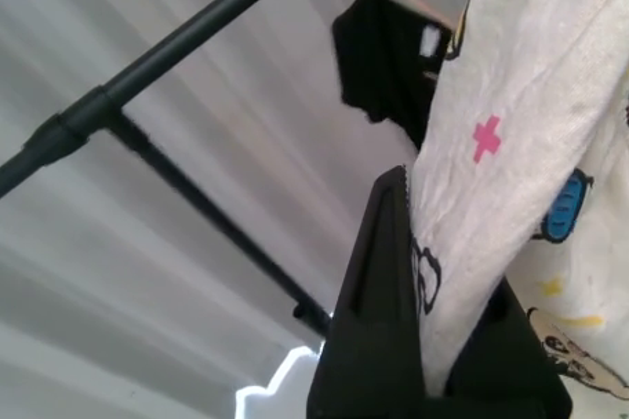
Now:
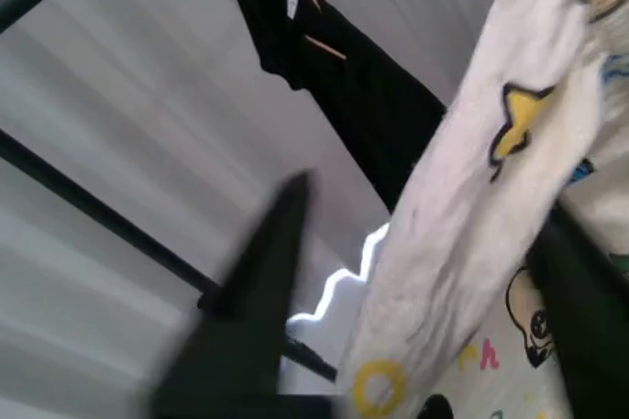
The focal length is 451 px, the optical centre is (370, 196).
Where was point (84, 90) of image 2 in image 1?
[182, 93]
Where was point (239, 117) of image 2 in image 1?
[316, 127]
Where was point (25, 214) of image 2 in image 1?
[117, 204]
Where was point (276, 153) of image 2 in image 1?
[345, 163]
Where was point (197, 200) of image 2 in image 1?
[268, 202]
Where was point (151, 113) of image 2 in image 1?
[237, 118]
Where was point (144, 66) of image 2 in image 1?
[237, 74]
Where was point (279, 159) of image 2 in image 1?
[347, 168]
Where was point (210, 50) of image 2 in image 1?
[297, 61]
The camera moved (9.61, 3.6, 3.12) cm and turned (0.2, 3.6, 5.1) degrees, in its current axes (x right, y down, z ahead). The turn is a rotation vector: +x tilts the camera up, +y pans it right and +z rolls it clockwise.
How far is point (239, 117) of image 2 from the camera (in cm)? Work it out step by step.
Same point in image 1: (316, 127)
Lens distortion: small
Corrected for the turn = (316, 127) rotated by (-0.2, -3.6, -5.1) degrees = (281, 134)
Disparity in x = 281 - 239 = 42 px
Pixels from centre = 281 - 370 = -89 px
Depth = (focal length * move right - pixels from centre * move ahead) / disparity = (451 * 9.61 - (-89) * 3.12) / 42 = (4334.11 - (-277.68)) / 42 = 4611.79 / 42 = 109.8 cm
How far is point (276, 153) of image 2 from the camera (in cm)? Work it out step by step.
Same point in image 1: (345, 163)
Lens distortion: small
Corrected for the turn = (345, 163) rotated by (-0.2, -3.6, -5.1) degrees = (314, 168)
Disparity in x = 314 - 276 = 38 px
Pixels from centre = 314 - 370 = -56 px
Depth = (focal length * move right - pixels from centre * move ahead) / disparity = (451 * 9.61 - (-56) * 3.12) / 38 = (4334.11 - (-174.72)) / 38 = 4508.83 / 38 = 118.7 cm
